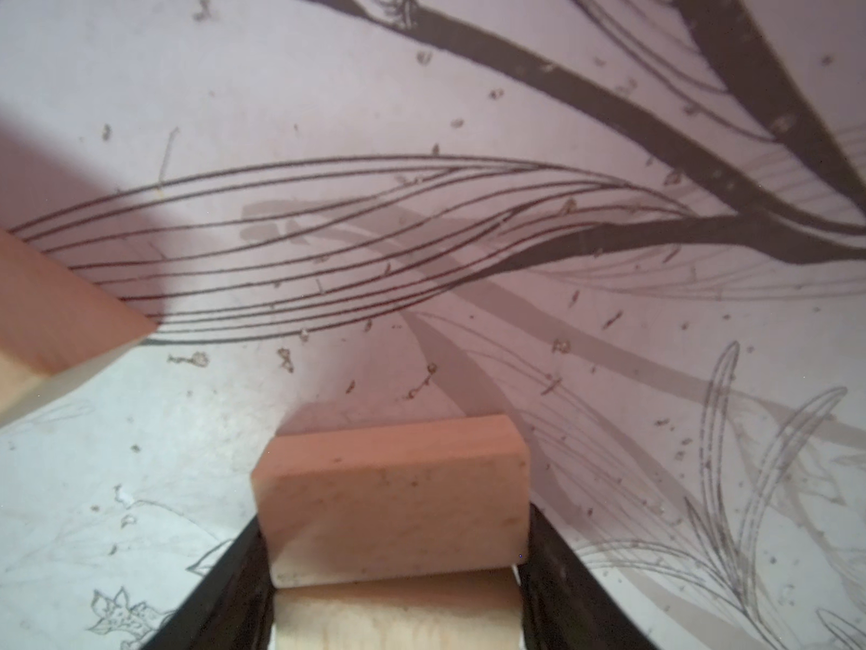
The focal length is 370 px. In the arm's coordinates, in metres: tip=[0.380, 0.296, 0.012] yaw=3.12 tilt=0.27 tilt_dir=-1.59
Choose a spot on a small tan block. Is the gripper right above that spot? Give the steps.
Small tan block: at (389, 502)
Going straight down, the gripper lands at: (400, 526)
Gap right in the picture ≈ -0.002 m
Gap up in the picture ≈ 0.017 m
Picture right, in the arm's axes = (cos(yaw), sin(yaw)) = (cos(3.12), sin(3.12)) = (-1.000, 0.022)
Picture up, in the arm's axes = (-sin(yaw), cos(yaw)) = (-0.022, -1.000)
Move = gap right * picture right + gap up * picture up = -0.002 * (-1.000, 0.022) + 0.017 * (-0.022, -1.000) = (0.002, -0.017) m
Goal = tip + move = (0.380, 0.296) + (0.002, -0.017) = (0.382, 0.279) m
Distance to move = sqrt(0.002^2 + (-0.017)^2) = 0.017 m
Lined up (within 0.02 m)? 0.017 < 0.02, so yes
